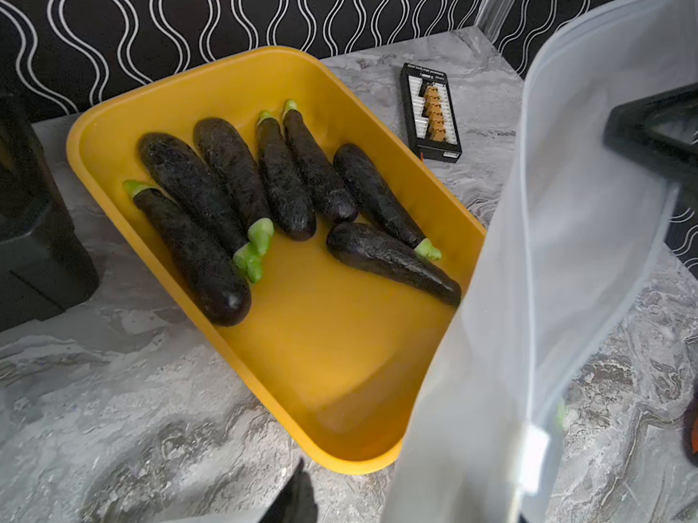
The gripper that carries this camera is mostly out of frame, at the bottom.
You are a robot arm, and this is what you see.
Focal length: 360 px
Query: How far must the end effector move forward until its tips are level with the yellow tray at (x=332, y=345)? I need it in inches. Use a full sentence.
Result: The forward offset of the yellow tray at (x=332, y=345) from the gripper's fingertips along the tool axis is 8.5 in.
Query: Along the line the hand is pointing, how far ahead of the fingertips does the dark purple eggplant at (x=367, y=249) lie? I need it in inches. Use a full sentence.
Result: The approach depth from the fingertips to the dark purple eggplant at (x=367, y=249) is about 10.2 in.
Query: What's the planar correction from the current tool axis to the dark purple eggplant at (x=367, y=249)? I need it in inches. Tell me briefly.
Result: Move 1.0 in to the left and 1.4 in down.
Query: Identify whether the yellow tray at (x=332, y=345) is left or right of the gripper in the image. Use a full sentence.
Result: The side of the gripper that the yellow tray at (x=332, y=345) is on is the left.
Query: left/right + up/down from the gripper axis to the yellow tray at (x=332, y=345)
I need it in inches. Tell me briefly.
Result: It's 2.3 in to the left and 4.3 in down.
